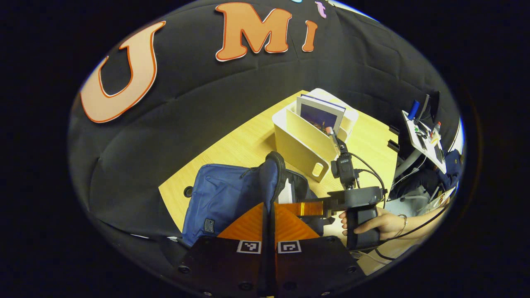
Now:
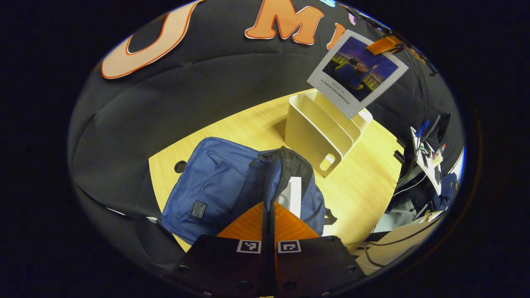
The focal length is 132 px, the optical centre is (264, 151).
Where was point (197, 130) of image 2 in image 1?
[196, 156]
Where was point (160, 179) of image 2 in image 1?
[173, 204]
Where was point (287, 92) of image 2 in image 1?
[273, 103]
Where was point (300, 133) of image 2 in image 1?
[288, 147]
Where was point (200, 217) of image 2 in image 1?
[212, 231]
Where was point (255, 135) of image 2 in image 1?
[249, 152]
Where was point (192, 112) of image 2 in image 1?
[187, 141]
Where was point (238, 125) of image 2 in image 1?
[233, 145]
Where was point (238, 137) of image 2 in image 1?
[234, 157]
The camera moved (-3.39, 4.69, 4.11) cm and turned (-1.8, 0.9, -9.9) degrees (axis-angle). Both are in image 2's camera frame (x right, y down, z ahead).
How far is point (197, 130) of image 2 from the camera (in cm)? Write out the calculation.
In image 1: (196, 156)
Lens distortion: too large to triangulate
Depth by eye ≈ 49.0 cm
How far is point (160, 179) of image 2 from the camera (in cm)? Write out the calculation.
In image 1: (173, 204)
Lens distortion: too large to triangulate
Depth by eye ≈ 36.7 cm
